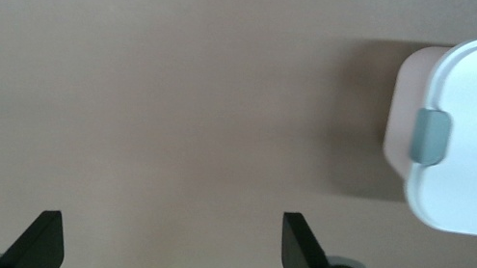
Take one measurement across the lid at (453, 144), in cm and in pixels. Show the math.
Physical span ≈ 22.0 cm
Opposite edges: (453, 48), (453, 230)
Span in the image = 230 - 48 = 182 px
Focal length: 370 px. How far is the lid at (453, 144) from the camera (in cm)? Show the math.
Depth = focal length × physical span / span in the image = 370 × 22.0 / 182 = 44.7 cm
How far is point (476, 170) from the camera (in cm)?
43.3
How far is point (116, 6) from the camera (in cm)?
57.0
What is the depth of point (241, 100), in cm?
58.6
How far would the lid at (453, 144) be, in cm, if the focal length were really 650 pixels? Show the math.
Depth = focal length × physical span / span in the image = 650 × 22.0 / 182 = 78.6 cm
